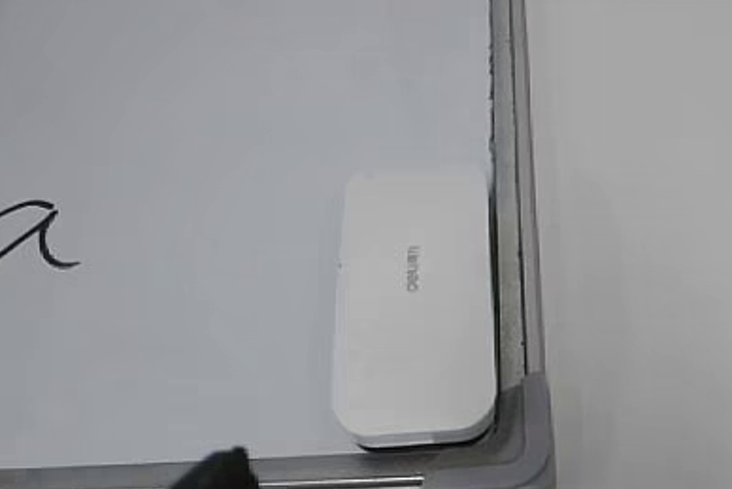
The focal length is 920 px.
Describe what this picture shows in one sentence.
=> A white eraser with rounded corners sits in the corner of a grey-framed whiteboard that has some black handwriting at the left.
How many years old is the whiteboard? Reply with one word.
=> Unknown
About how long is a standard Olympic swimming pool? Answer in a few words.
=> 50 metres long
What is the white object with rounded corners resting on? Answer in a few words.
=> On a whiteboard
Do you know how wide the eraser at (410,301) is?
=> Side to side, the width of the eraser at (410,301) is about 6 centimetres.
